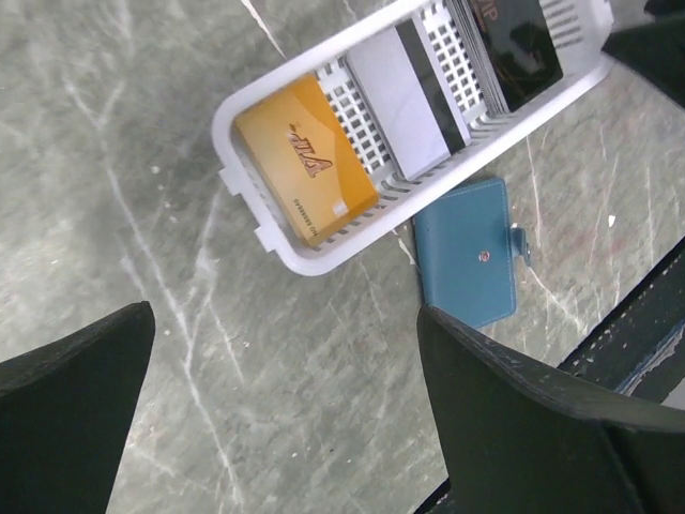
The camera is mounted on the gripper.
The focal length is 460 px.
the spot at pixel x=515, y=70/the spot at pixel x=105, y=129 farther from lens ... spot at pixel x=515, y=70
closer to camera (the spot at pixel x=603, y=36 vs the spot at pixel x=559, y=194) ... spot at pixel x=603, y=36
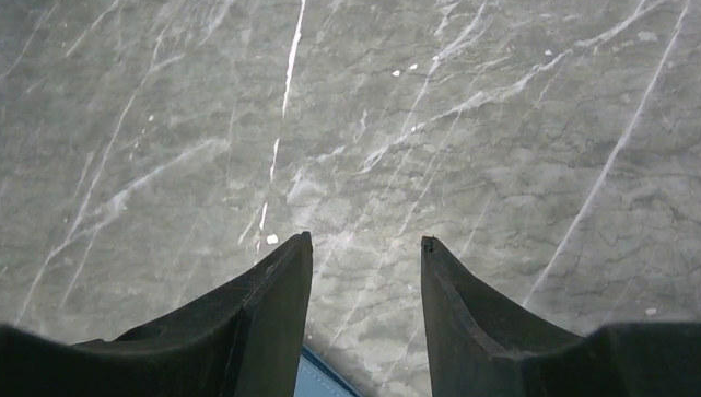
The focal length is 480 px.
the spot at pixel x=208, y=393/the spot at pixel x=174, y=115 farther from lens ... spot at pixel x=174, y=115
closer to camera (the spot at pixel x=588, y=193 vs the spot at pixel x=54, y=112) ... spot at pixel x=588, y=193
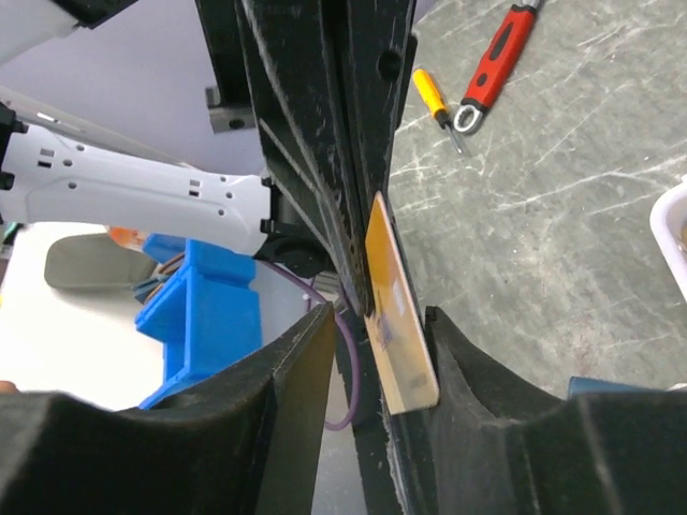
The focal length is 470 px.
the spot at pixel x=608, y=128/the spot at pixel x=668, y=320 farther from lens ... spot at pixel x=608, y=128
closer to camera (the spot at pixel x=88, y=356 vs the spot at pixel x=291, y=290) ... spot at pixel x=291, y=290
